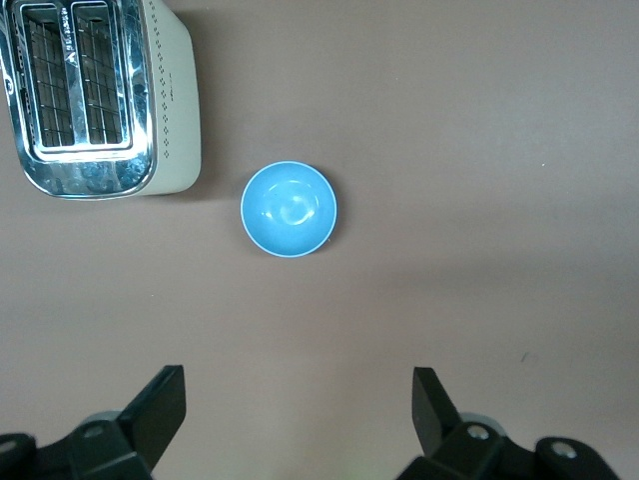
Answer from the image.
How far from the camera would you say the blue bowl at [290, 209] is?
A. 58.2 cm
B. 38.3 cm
A
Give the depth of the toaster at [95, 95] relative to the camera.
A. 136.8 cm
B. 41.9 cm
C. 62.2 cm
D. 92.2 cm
B
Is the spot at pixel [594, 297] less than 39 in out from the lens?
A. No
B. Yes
B
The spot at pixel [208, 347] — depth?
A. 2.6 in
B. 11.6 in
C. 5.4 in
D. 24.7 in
D
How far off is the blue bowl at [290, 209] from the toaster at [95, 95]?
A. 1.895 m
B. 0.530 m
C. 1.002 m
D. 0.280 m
D
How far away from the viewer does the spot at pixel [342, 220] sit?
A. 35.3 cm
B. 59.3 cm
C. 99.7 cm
B
